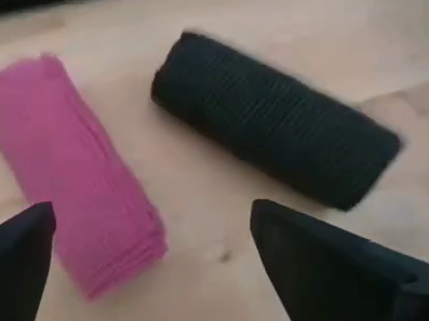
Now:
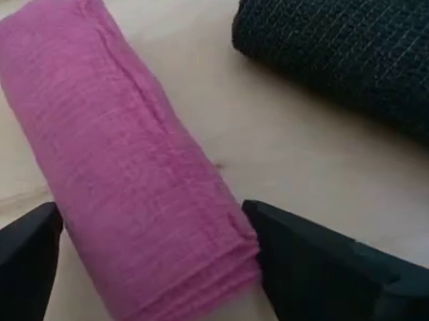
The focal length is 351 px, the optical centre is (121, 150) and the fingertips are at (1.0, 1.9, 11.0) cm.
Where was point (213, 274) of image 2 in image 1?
[139, 248]
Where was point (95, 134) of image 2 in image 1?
[61, 160]
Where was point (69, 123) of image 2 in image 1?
[43, 153]
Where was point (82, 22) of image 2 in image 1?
[50, 82]
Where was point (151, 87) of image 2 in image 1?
[100, 130]
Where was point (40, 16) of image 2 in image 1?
[18, 76]
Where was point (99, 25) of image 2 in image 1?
[63, 85]
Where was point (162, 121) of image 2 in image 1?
[107, 153]
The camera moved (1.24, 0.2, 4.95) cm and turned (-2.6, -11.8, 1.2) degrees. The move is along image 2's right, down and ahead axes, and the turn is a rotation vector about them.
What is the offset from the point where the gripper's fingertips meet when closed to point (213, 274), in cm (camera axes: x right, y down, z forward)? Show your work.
Same point in image 1: (139, 248)
Lens distortion: small
With the camera's turn undone = (139, 248) rotated by (2.6, 11.8, -1.2) degrees = (215, 233)
Shift in y = 233 - 274 = -41 px
Pixels from centre = 233 - 150 = 83 px
Depth = (focal length × move down - pixels from centre × move ahead) / shift = (351 × 0.2 - 83 × 4.95) / (-41) = (70.2 - 410.85) / (-41) = -340.65 / (-41) = 8.3 cm
Right of the camera = (x - centre x) × depth / focal length = (213 - 121) × 8.3 / 351 = 2.2 cm
Down from the camera = (y - centre y) × depth / focal length = (274 - 150) × 8.3 / 351 = 2.9 cm
From the fingertips = (right, down, depth) - fingertips = (2.2, 2.9, 8.3) - (1.0, 1.9, 11.0) = (1.2, 1.0, -2.7) cm
Between the fingers? maybe
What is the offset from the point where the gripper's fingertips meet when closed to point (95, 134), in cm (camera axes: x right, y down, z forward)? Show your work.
Same point in image 1: (61, 160)
Lens distortion: small
With the camera's turn undone = (61, 160) rotated by (2.6, 11.8, -1.2) degrees = (134, 144)
Shift in x = 134 - 95 = 39 px
Pixels from centre = 134 - 121 = 13 px
Depth = (focal length × move right - pixels from centre × move ahead) / shift = (351 × 1.24 - 13 × 4.95) / 39 = (435.24 - 64.35) / 39 = 370.89 / 39 = 9.5 cm
Right of the camera = (x - centre x) × depth / focal length = (95 - 121) × 9.5 / 351 = -0.7 cm
Down from the camera = (y - centre y) × depth / focal length = (134 - 150) × 9.5 / 351 = -0.4 cm
From the fingertips = (right, down, depth) - fingertips = (-0.7, -0.4, 9.5) - (1.0, 1.9, 11.0) = (-1.7, -2.3, -1.5) cm
Between the fingers? no
